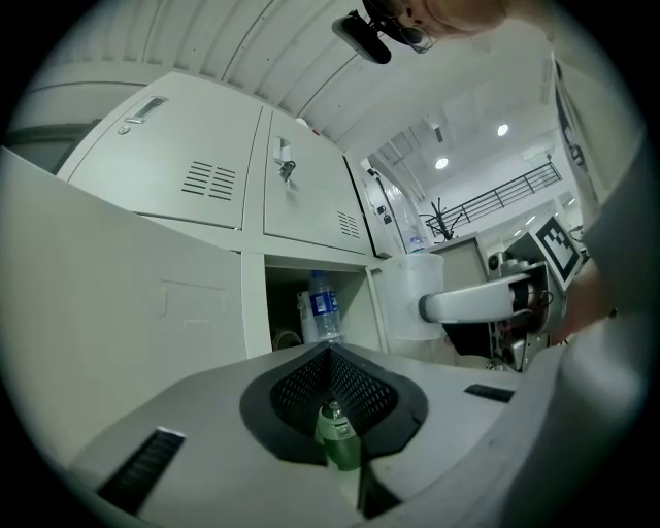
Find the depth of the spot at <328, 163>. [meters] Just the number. 0.409
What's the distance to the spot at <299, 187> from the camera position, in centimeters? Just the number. 28.9
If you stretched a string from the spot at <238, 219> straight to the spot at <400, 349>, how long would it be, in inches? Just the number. 15.4
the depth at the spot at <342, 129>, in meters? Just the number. 1.253
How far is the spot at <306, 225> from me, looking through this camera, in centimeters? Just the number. 26.8
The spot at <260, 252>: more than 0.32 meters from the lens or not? no
